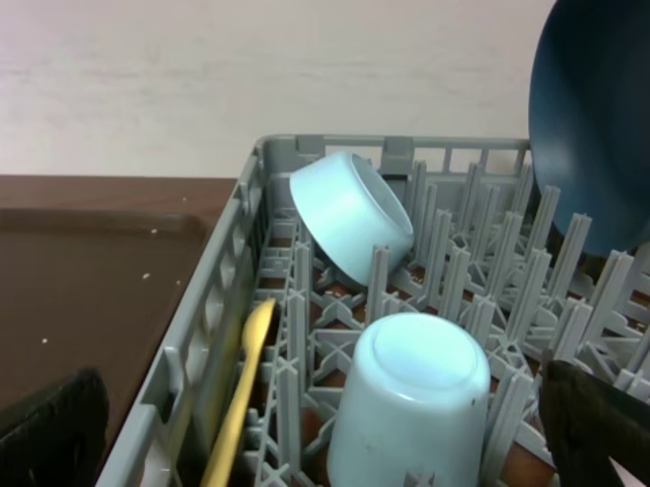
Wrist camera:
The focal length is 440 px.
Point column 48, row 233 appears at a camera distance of 47.1 centimetres.
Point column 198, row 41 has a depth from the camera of 52.6 centimetres.
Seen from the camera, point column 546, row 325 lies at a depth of 34.2 centimetres.
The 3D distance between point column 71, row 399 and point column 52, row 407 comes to 0.6 centimetres.
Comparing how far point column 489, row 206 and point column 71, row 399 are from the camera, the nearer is point column 71, row 399.
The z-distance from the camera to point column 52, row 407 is 7.5 centimetres.
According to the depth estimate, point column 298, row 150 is 47.4 centimetres from the camera.
